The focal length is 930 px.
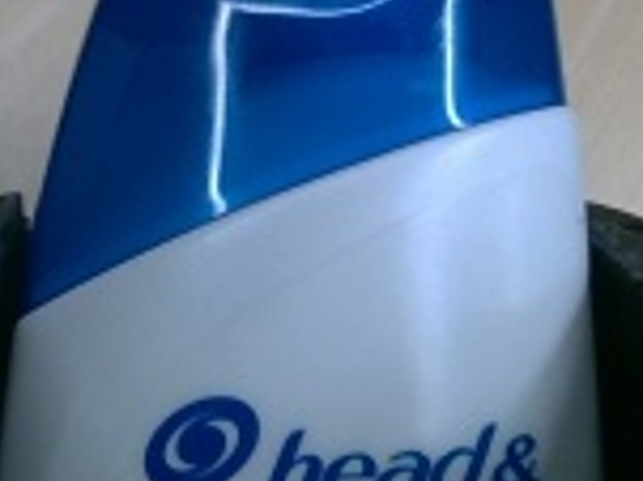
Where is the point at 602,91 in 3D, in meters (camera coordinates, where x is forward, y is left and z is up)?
(0.175, -0.050, 0.027)

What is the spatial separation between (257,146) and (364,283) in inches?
0.56

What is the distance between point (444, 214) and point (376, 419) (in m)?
0.018

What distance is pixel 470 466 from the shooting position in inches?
3.06

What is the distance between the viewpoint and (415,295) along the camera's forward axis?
0.077 metres

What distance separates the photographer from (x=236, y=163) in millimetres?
77

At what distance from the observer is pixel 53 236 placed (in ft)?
0.264

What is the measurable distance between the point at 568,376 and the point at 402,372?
1.7 centimetres

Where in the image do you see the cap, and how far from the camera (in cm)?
(300, 95), 7.7 cm

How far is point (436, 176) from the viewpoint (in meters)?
0.078

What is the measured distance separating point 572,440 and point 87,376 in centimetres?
4.2

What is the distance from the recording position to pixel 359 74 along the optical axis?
0.078m

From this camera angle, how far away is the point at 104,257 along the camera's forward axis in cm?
7.8

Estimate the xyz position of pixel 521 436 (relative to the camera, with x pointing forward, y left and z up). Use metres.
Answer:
(0.080, -0.016, -0.016)

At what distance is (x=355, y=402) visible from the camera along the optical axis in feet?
0.248
